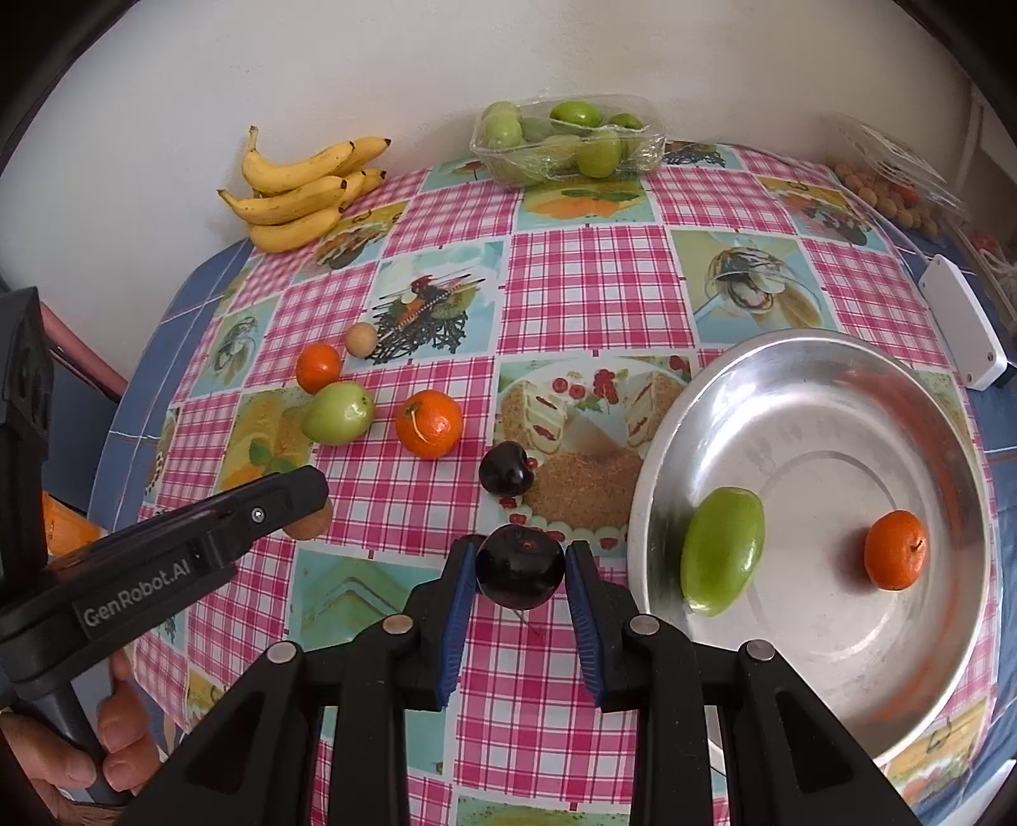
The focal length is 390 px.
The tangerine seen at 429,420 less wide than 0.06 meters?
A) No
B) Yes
B

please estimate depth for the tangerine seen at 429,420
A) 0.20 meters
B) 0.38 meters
A

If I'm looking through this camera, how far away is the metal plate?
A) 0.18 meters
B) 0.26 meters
A

